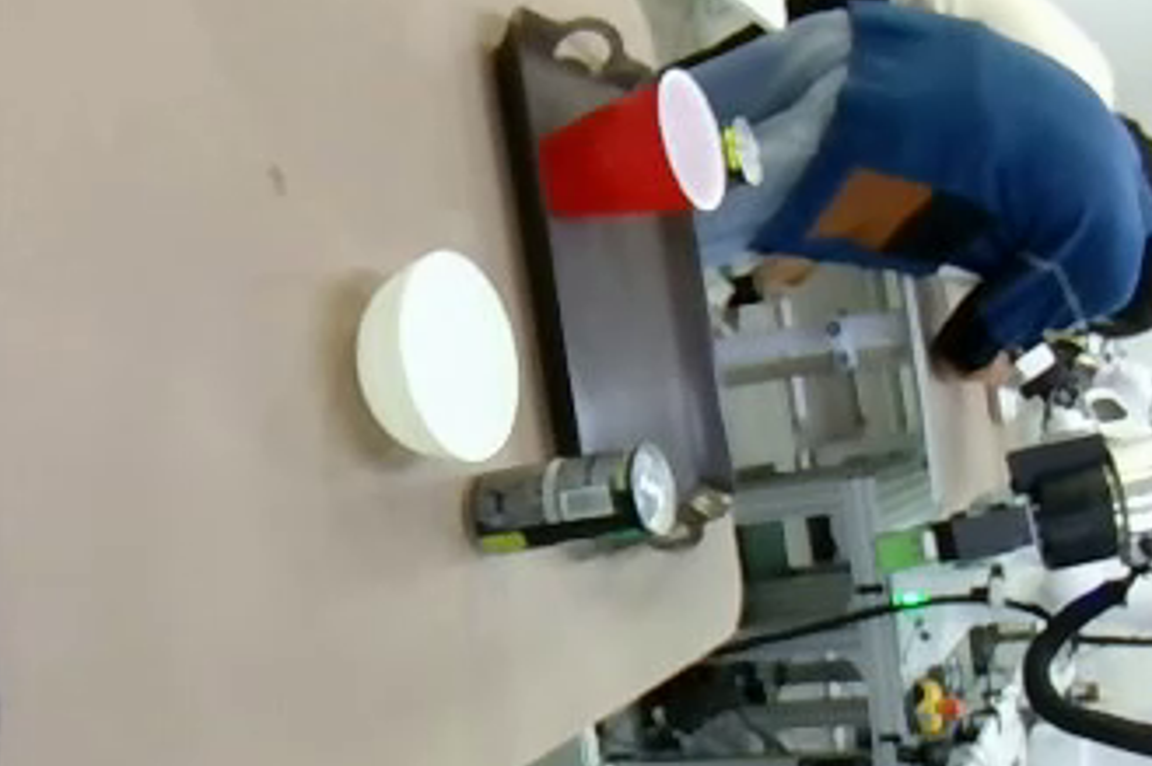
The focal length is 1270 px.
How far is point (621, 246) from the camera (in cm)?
97.9
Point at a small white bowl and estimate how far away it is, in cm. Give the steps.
Location: (439, 372)
Endpoints: (437, 253), (437, 456)
Span in pixels = 456 − 253 = 203 px
True span ≈ 10.9 cm
Distance = focal length × true span / span in pixels = 1270 × 10.9 / 203 = 68.2 cm
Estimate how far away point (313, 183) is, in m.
0.653
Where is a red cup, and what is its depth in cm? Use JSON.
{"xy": [642, 152], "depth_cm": 85.5}
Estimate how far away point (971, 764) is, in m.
2.335
